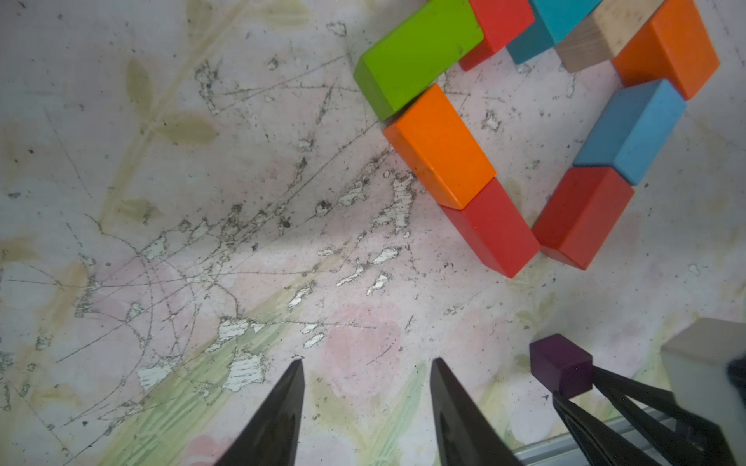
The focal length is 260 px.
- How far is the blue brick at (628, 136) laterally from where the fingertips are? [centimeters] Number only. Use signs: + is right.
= 16.6
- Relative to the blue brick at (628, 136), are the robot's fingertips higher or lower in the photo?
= Lower.
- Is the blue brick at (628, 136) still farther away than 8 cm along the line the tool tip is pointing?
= Yes.
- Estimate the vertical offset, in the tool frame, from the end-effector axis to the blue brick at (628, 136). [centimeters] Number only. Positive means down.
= -6.1
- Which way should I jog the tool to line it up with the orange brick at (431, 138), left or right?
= right
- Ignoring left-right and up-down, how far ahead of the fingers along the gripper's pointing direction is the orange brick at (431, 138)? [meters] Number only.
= 0.083
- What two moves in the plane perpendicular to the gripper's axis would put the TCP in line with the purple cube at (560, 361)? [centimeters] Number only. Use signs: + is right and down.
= [14.4, 8.5]
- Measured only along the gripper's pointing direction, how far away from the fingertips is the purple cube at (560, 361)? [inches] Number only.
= 2.8
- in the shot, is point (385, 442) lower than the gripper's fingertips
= Yes.
